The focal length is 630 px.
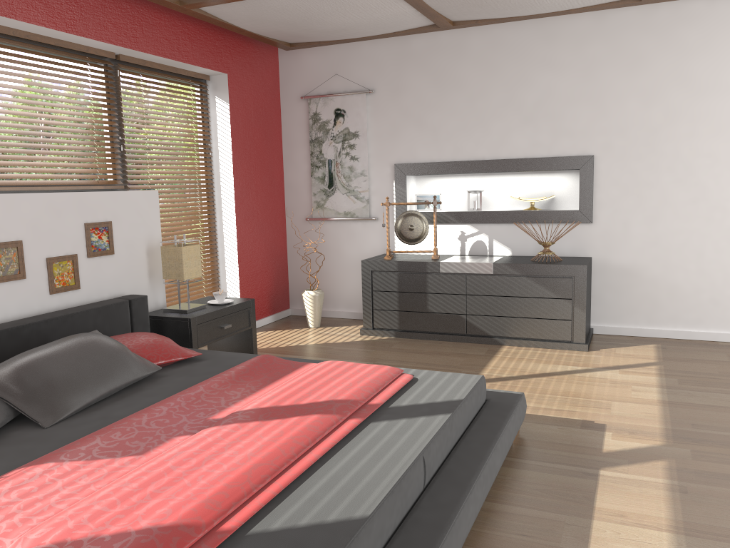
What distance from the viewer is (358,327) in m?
5.40

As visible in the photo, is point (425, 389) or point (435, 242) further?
point (435, 242)

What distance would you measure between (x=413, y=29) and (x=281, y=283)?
248 centimetres

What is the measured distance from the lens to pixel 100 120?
409 centimetres

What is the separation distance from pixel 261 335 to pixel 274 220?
1.12 metres

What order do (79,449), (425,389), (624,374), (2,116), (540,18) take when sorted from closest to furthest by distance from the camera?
(79,449) < (425,389) < (2,116) < (624,374) < (540,18)

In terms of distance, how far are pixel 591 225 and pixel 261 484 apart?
3.77 meters

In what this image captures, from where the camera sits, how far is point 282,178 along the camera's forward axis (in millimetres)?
5826

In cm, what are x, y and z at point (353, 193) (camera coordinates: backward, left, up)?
(-557, 10, 71)

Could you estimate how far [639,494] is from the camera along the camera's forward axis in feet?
7.84

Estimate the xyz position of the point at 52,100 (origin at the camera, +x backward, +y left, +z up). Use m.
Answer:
(-3.73, 1.84, 1.02)

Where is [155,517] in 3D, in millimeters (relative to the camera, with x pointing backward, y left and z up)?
(-1609, 533, -620)

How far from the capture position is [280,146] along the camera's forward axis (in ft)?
18.9

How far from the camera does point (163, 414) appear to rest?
241cm

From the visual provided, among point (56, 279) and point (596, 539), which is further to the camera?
point (56, 279)

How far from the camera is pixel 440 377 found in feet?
9.51

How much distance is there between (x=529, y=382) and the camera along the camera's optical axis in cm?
378

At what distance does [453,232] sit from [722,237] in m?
1.97

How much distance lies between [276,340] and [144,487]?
10.6ft

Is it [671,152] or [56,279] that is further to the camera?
[671,152]

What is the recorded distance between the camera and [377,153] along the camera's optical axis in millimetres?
5448

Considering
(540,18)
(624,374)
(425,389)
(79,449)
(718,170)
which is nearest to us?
(79,449)

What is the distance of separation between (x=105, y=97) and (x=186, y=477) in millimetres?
3145
